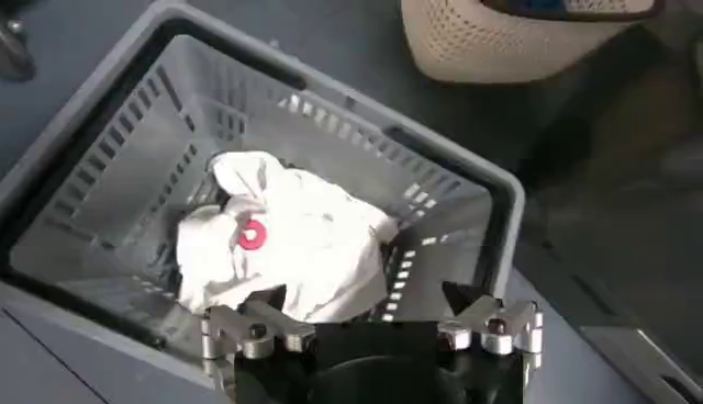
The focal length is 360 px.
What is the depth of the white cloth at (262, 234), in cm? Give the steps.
Physical span ≈ 28.4 cm
Endpoints: (178, 227), (381, 245)
Span in the image = √((381 − 178)² + (245 − 227)²) = 204 px
Distance from the camera = focal length × physical span / span in the image = 360 × 28.4 / 204 = 50.1 cm
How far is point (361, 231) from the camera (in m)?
0.544
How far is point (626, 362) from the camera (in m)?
0.584
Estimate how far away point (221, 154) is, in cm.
53.3
